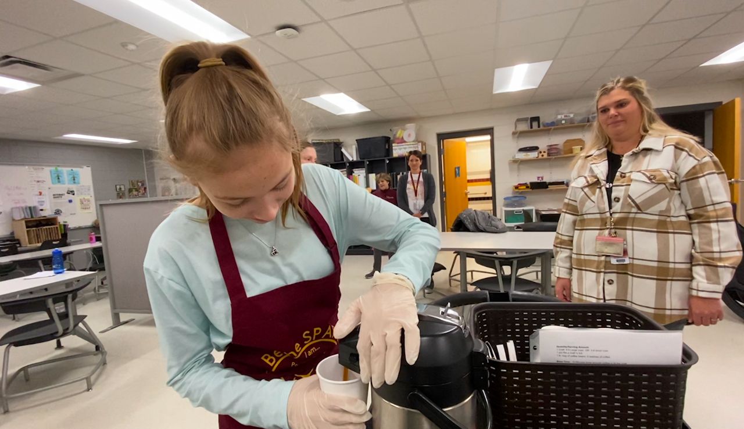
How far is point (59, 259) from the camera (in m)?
2.959
